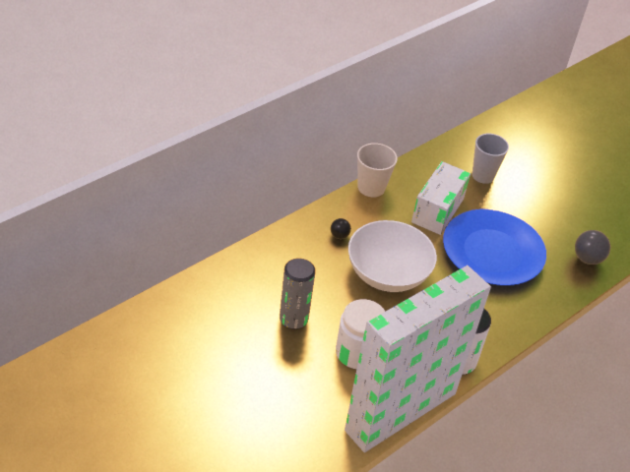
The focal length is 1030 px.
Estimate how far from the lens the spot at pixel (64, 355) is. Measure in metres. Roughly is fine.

Around 1.7 m.

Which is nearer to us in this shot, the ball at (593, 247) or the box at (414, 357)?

Closer: the box

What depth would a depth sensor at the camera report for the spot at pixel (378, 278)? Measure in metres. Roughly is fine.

1.9 m from the camera.

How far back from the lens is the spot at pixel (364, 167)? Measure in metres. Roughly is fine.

I'd estimate 2.0 m.

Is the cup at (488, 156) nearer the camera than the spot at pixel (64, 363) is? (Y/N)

N.

